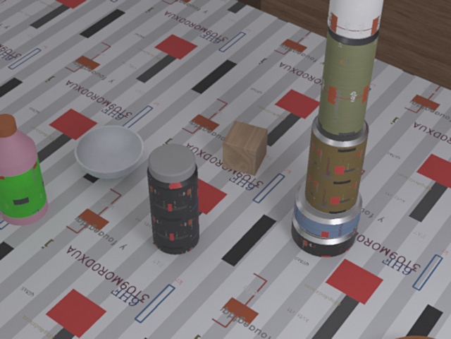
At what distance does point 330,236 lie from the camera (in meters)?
1.016

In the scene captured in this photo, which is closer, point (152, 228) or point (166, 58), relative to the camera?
point (152, 228)

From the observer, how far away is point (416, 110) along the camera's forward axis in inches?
49.36

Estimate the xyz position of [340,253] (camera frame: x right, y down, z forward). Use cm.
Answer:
(14.8, 10.7, 104.2)

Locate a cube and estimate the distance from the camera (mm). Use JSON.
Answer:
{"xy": [244, 147], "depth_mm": 1121}

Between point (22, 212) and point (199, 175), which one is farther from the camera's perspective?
point (199, 175)

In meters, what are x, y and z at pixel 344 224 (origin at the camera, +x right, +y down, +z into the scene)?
(0.148, 0.068, 1.005)

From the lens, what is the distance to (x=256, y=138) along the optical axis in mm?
1135

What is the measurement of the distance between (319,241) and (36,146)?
1.467 feet

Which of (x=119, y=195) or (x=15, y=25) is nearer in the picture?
(x=119, y=195)

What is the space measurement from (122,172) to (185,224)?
15.7cm

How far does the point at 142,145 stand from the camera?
3.761 ft

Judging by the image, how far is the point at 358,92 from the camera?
34.57 inches

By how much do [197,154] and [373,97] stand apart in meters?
0.302

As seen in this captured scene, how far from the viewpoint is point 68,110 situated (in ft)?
4.101

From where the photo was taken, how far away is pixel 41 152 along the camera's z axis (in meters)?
1.183

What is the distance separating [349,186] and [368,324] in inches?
6.57

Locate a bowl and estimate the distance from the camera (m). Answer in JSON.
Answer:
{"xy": [109, 151], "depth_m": 1.180}

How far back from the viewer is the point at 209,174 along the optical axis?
3.782ft
